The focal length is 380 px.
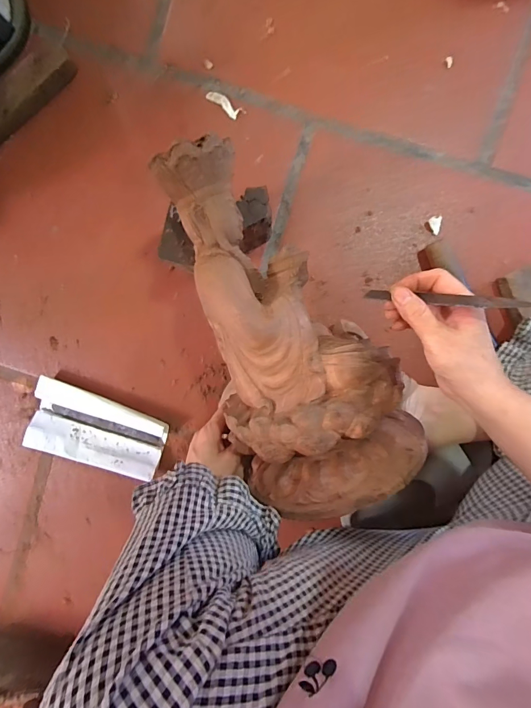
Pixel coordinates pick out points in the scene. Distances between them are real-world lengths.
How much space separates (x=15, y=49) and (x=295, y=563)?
79.1 cm

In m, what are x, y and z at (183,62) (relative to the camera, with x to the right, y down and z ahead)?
(-0.122, -0.432, 0.557)

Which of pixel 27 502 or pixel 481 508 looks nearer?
pixel 481 508

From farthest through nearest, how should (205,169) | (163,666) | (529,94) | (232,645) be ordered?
1. (529,94)
2. (205,169)
3. (232,645)
4. (163,666)

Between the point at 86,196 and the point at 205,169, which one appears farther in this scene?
the point at 86,196

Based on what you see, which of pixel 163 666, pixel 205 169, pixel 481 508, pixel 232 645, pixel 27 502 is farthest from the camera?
pixel 27 502

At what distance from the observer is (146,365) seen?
59.1 cm

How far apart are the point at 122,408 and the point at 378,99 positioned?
607 millimetres

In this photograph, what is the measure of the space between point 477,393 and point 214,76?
56.6 cm

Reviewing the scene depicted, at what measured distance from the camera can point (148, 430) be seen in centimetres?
59.0

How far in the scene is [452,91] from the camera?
1.773 ft

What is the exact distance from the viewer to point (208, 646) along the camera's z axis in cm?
20.6

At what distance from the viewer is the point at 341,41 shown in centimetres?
54.6

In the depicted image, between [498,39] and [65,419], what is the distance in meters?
0.85

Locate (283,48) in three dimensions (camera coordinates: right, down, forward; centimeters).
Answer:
(2.6, -44.8, 55.0)

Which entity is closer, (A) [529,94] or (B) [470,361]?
(B) [470,361]

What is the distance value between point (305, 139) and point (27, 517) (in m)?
0.73

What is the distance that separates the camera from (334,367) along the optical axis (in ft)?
1.16

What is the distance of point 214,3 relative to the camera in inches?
21.43

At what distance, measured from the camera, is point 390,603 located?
0.786ft

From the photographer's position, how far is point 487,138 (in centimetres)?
54.8

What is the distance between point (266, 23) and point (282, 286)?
0.45 metres

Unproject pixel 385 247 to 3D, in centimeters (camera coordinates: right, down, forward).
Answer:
(18.1, -16.0, 56.4)
